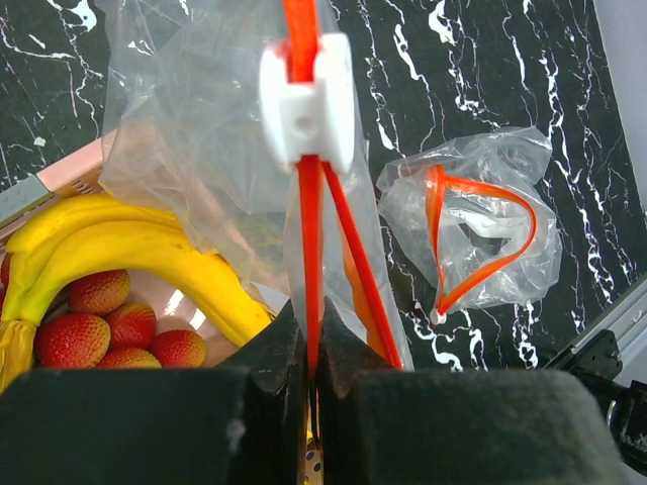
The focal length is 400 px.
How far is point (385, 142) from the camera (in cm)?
36.9
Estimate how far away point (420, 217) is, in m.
0.368
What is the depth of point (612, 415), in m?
0.434
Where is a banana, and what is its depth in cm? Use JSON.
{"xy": [34, 241], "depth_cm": 20.1}
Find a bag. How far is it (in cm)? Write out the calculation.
Location: (466, 214)
Opposite edges: (455, 138), (494, 305)
Apparent span = √((494 - 455)² + (305 - 138)²) = 171 px
Physical span ≈ 16.7 cm
Distance = focal length · physical span / apparent span = 400 · 16.7 / 171 = 39.1 cm
